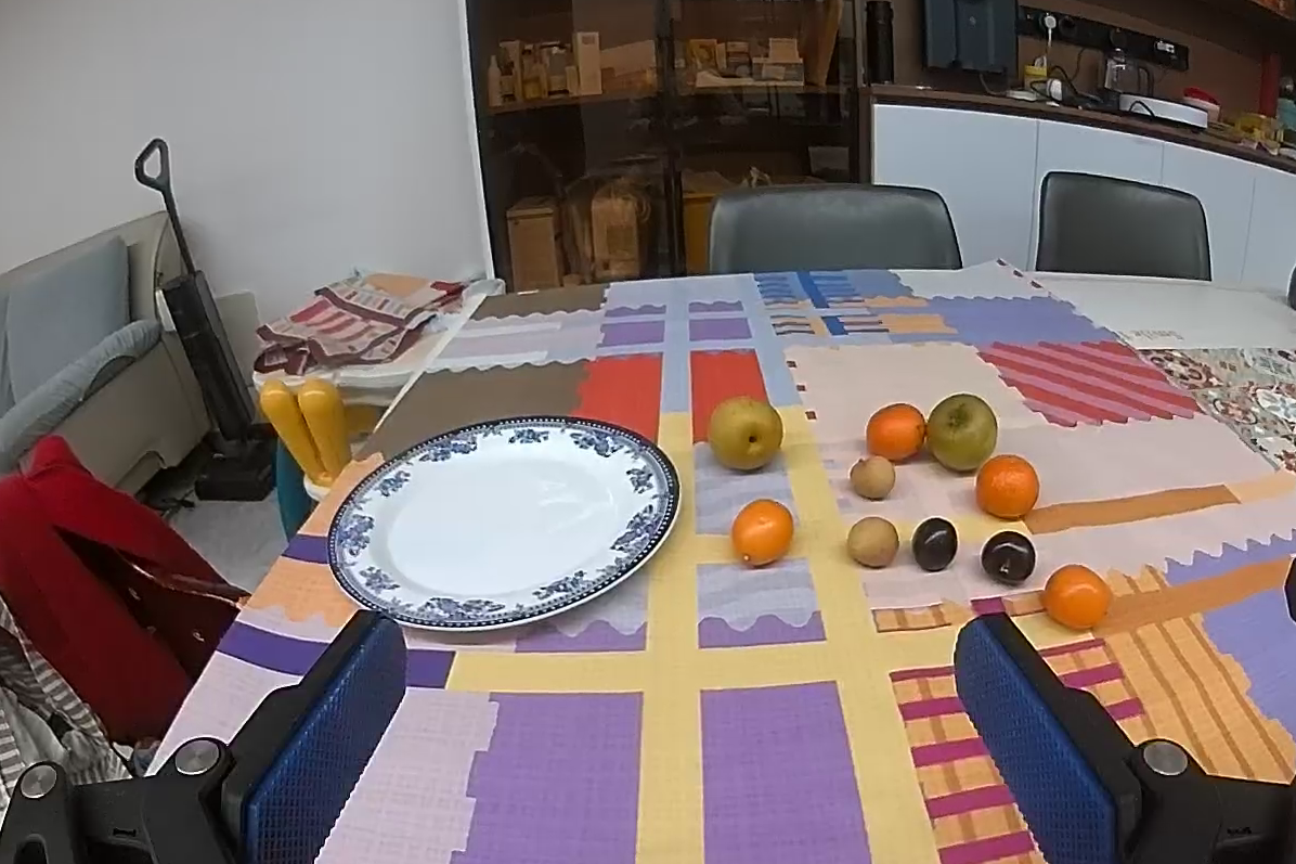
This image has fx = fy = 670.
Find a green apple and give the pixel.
(962,432)
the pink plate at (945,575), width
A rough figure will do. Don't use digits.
not in this picture
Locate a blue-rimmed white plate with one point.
(397,592)
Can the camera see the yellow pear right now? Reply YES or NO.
YES
